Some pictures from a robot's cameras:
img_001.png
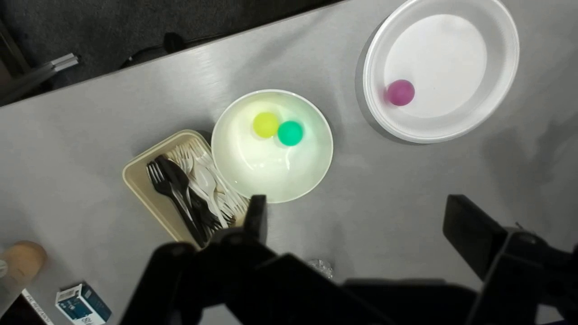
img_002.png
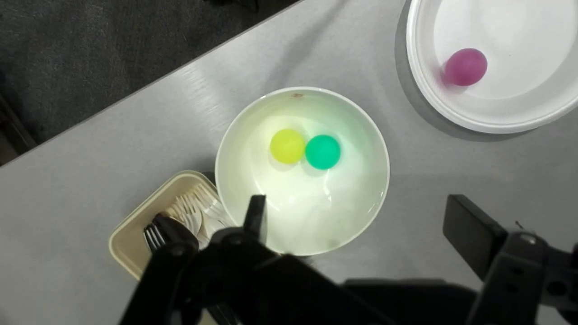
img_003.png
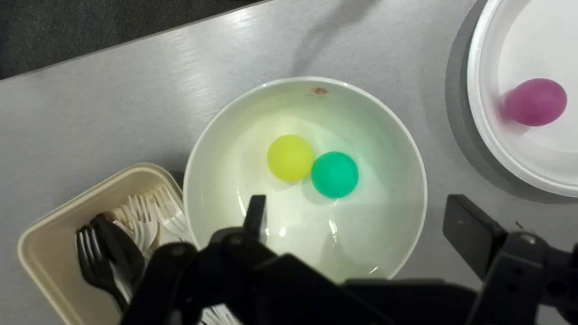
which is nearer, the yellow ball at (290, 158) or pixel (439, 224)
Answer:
The yellow ball at (290, 158) is nearer.
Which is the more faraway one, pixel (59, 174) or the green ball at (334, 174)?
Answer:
Pixel (59, 174) is more distant.
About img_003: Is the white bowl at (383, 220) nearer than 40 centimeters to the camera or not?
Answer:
yes
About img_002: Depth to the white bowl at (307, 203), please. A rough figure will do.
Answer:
40 centimeters or so.
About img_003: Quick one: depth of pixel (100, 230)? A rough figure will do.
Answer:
The camera is 31 centimeters from pixel (100, 230).
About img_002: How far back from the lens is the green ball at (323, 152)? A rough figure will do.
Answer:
Estimated at 36 centimeters.
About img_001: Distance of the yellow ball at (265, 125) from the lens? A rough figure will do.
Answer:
The yellow ball at (265, 125) sits about 50 centimeters away.
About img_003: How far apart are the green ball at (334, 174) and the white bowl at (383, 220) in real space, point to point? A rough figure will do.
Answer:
The distance is about 6 centimeters.
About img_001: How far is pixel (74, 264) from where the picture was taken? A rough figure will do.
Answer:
It's roughly 65 centimeters from the lens.
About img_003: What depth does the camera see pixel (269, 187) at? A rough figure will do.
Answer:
It's roughly 30 centimeters from the lens.
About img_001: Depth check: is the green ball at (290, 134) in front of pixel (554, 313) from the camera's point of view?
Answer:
yes
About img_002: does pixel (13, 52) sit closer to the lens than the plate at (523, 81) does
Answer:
no
